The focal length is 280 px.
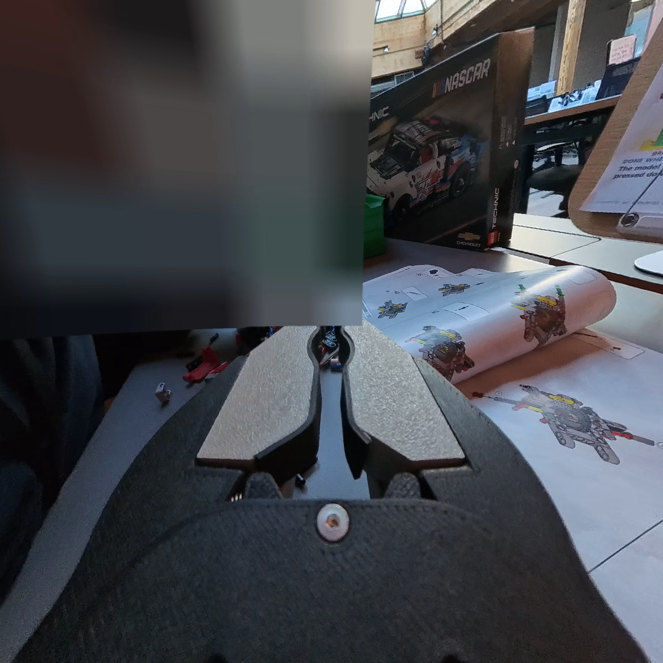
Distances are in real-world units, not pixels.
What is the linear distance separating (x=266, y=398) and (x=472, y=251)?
49.4 cm

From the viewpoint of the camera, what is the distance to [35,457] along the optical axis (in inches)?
8.89

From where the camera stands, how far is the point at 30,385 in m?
0.223

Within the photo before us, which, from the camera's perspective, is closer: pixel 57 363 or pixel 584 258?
pixel 57 363

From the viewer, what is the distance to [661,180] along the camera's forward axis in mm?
248

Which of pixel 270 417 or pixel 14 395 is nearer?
pixel 270 417

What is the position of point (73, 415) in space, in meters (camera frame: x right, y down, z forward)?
(-0.241, 0.078, 0.259)

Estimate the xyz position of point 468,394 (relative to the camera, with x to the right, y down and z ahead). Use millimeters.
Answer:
(107, 49, 217)

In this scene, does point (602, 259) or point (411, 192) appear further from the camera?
point (411, 192)

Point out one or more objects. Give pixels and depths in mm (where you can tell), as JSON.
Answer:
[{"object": "dark set box", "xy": [448, 150], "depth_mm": 440}, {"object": "clipboard", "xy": [627, 143], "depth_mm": 273}, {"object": "green bin", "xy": [373, 226]}]

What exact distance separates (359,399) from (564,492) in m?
0.150

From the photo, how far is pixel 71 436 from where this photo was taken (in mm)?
257

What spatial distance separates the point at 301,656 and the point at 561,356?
0.271m

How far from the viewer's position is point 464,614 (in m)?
0.040

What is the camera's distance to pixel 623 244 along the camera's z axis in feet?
1.238

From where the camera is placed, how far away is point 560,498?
5.74 inches

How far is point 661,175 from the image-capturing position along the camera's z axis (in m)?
0.249

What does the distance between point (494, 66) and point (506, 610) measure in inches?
19.88
